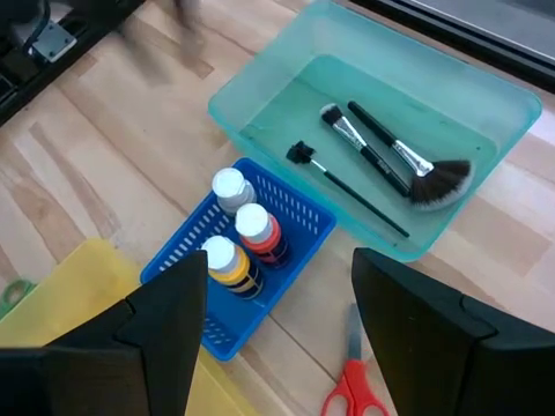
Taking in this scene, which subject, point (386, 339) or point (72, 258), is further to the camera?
point (72, 258)

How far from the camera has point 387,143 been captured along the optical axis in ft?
1.312

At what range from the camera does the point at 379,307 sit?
0.097 meters

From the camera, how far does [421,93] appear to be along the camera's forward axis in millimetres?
419

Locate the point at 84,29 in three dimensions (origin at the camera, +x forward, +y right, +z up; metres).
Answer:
(0.545, -0.292, 0.271)

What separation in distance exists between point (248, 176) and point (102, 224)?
0.191 m

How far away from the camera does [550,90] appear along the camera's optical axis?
39.8cm

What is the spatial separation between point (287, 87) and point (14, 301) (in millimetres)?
404

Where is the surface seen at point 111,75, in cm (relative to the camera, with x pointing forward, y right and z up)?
(52.3, -23.9, 19.1)

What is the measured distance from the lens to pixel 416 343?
0.267 feet

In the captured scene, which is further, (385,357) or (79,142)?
(79,142)

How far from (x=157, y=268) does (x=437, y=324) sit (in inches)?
12.08

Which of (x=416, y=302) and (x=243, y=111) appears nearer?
(x=416, y=302)

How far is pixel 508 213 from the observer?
0.360 metres

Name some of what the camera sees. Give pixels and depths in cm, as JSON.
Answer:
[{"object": "green tray", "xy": [486, 98], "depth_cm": 36.2}]

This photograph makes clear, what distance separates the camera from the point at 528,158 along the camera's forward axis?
1.237 ft

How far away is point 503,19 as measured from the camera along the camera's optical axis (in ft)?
1.400

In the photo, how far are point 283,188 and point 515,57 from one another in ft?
0.938
